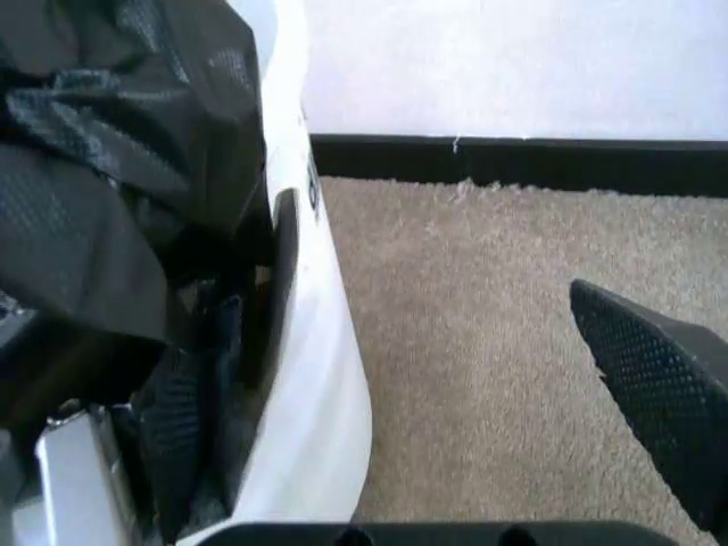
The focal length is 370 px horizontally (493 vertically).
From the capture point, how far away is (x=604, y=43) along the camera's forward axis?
1.146 feet

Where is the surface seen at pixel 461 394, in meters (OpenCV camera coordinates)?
(0.097, 0.085, 0.352)

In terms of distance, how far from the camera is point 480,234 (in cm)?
44.0

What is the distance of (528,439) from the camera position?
0.32m

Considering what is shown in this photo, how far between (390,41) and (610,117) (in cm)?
24.4

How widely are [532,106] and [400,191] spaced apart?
17.4cm

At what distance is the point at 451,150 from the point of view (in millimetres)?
461

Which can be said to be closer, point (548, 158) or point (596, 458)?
point (596, 458)

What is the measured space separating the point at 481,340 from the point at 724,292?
230 millimetres

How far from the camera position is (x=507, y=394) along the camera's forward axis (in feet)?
1.13

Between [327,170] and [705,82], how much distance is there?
0.42 m

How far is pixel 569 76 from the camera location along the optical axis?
0.38 meters

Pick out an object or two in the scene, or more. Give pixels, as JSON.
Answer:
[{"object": "trash bin", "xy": [314, 342]}]

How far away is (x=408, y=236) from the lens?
1.509ft

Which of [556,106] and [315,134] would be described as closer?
[556,106]

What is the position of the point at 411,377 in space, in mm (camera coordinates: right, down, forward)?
(52, 76, 371)

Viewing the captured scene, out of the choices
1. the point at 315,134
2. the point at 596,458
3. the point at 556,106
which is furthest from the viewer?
the point at 315,134

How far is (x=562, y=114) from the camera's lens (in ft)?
1.32
